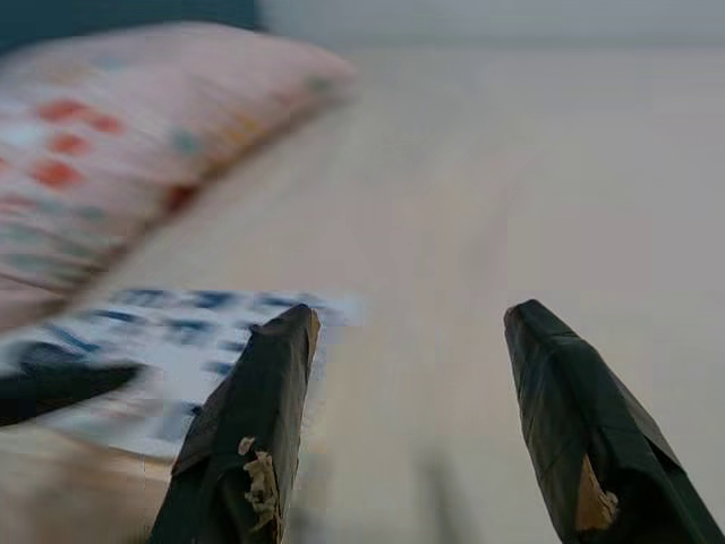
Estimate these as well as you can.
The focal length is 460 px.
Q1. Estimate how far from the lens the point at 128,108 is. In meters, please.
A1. about 0.424 m

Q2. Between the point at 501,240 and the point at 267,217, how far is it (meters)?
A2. about 0.215 m

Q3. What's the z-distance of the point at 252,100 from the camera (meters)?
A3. about 0.526 m

